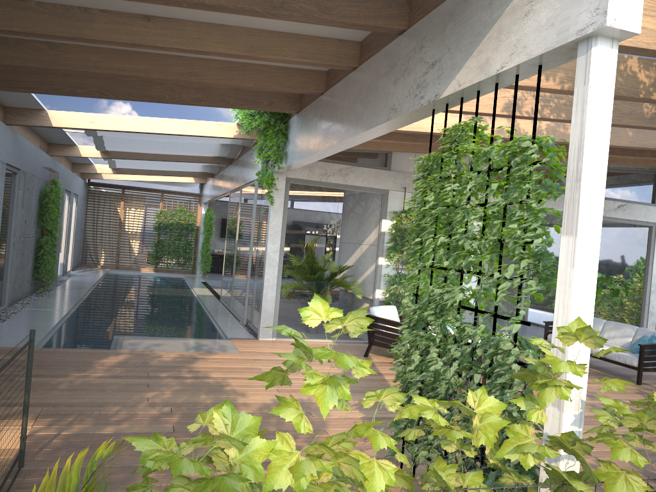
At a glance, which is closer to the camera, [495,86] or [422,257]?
[495,86]

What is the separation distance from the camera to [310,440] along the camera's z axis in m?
4.74

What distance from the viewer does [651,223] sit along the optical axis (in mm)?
11491

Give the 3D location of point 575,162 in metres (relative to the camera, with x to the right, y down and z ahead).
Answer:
(1.16, -0.39, 2.66)

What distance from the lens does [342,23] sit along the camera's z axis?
4450 millimetres

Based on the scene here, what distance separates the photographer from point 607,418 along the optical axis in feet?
6.87

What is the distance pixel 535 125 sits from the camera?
305 centimetres

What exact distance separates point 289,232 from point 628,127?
5048 millimetres

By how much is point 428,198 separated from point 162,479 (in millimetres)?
2584

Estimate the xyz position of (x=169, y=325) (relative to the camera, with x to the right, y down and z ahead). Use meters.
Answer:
(-2.86, 1.44, 10.23)

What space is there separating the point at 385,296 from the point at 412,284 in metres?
5.72

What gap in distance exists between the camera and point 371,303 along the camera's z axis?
9.76m

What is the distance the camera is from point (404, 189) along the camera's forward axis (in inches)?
386

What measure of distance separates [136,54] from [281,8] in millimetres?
2505

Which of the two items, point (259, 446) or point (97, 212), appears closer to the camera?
point (259, 446)

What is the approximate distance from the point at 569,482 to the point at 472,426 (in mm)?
382

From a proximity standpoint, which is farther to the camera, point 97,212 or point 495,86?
point 97,212

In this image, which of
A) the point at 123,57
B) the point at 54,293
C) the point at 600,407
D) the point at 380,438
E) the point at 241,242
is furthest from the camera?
the point at 54,293

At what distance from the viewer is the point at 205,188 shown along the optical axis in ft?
67.0

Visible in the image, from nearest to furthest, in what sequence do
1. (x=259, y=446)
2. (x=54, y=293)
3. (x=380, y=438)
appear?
(x=259, y=446)
(x=380, y=438)
(x=54, y=293)

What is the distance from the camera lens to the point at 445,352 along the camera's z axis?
3.71 m

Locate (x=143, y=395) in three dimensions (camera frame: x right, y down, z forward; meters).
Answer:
(-1.81, 1.47, 5.57)

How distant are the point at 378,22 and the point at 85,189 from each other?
1809cm
